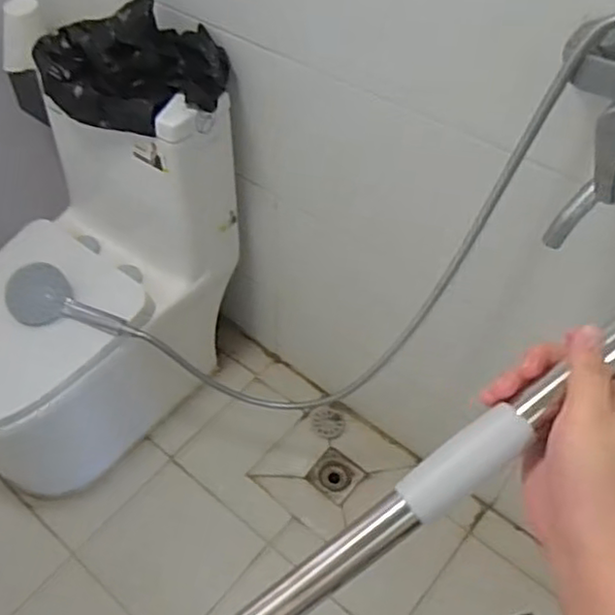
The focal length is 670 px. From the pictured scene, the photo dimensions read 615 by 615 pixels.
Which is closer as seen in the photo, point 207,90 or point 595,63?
point 595,63

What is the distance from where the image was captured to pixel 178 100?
108.7 cm

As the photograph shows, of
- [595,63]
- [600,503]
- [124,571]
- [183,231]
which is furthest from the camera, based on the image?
[124,571]

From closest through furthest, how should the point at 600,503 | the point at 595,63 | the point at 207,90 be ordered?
1. the point at 600,503
2. the point at 595,63
3. the point at 207,90

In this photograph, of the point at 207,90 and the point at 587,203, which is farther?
the point at 207,90

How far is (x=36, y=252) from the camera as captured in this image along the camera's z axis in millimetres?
1282

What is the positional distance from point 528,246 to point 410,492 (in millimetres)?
630

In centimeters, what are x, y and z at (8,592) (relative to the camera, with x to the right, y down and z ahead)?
(-63.2, 59.8, 132.3)

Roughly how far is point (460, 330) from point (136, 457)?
81.7 centimetres

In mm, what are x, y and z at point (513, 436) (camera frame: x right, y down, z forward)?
(112, 73, 399)

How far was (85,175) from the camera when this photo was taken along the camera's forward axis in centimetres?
132.2

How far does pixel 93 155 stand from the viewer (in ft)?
4.223

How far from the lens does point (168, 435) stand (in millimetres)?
1536

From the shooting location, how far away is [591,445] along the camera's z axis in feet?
1.224

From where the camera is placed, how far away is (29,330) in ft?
3.857

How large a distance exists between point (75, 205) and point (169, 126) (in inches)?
16.83

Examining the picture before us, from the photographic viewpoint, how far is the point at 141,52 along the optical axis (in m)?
1.042

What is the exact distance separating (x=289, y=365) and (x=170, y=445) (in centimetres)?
37.6

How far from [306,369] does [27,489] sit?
2.336 ft

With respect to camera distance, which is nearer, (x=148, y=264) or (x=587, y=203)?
(x=587, y=203)

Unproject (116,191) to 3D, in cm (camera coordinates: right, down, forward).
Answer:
(-38.8, -22.9, 130.4)

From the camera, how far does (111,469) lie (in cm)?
148.2

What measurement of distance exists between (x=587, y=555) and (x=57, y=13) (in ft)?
4.506
